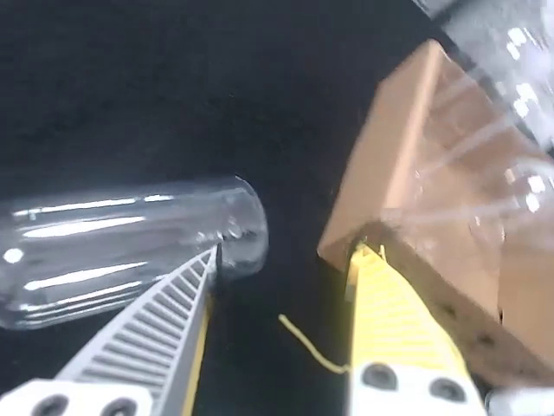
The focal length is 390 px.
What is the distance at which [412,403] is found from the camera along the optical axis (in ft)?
0.232

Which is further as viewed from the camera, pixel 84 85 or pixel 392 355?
pixel 84 85

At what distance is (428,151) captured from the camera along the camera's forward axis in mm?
300

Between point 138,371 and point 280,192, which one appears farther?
point 280,192

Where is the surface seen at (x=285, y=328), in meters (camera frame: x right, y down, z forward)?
(0.009, 0.061, 0.191)

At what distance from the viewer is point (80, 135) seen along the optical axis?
17.9cm

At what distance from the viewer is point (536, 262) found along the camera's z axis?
0.882 feet

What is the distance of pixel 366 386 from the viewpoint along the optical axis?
7.5cm

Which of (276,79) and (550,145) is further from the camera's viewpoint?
(550,145)

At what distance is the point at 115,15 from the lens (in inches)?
8.41

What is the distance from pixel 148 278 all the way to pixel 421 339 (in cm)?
11.7

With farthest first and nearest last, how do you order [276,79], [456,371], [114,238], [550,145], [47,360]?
[550,145], [276,79], [114,238], [47,360], [456,371]

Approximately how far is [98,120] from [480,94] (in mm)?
237

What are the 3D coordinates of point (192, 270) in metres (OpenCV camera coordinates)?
(-0.022, 0.020, 0.117)

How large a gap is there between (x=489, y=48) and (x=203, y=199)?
446mm

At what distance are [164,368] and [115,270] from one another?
0.298ft

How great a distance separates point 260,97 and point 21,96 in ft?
0.413

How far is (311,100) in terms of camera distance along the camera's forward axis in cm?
26.2

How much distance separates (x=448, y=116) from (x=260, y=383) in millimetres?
221

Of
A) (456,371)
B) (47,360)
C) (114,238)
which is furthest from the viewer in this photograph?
(114,238)

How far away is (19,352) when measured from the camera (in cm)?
13.8

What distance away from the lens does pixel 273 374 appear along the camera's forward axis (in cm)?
17.9

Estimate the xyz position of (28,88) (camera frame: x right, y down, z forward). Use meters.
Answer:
(-0.106, -0.050, 0.176)
